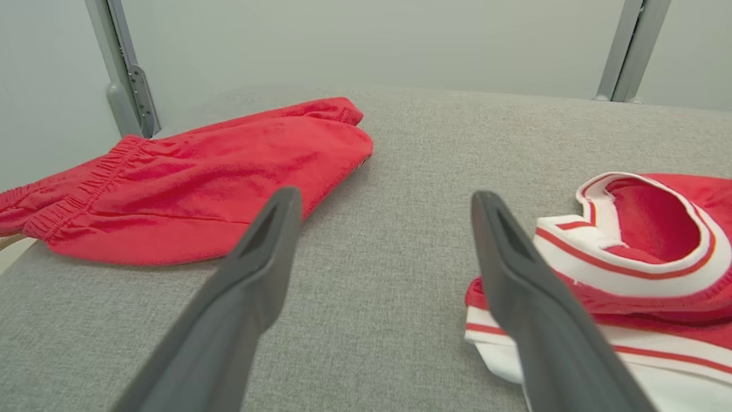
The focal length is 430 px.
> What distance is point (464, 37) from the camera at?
781 mm
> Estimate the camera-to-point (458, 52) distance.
799 mm
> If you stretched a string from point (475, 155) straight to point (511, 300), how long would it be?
285 mm
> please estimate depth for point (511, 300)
82 mm
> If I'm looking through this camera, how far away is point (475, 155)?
353 mm
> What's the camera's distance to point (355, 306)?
240 mm
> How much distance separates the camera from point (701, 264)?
194 mm
